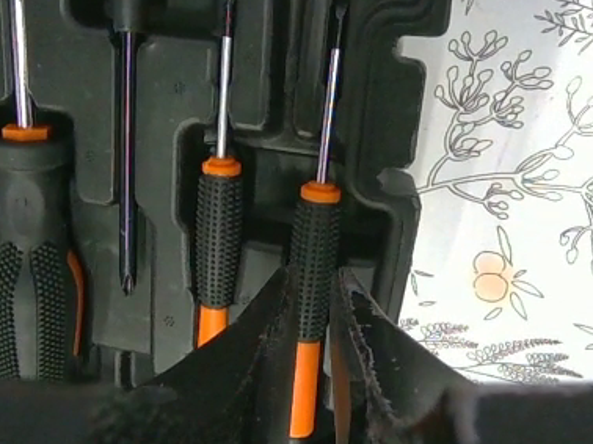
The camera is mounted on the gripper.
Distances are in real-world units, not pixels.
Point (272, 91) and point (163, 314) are 78 mm apart.
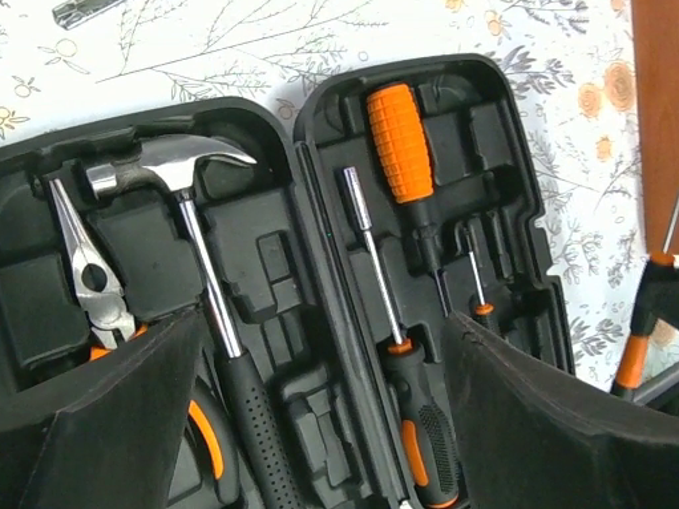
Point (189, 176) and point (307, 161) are 57 mm apart.
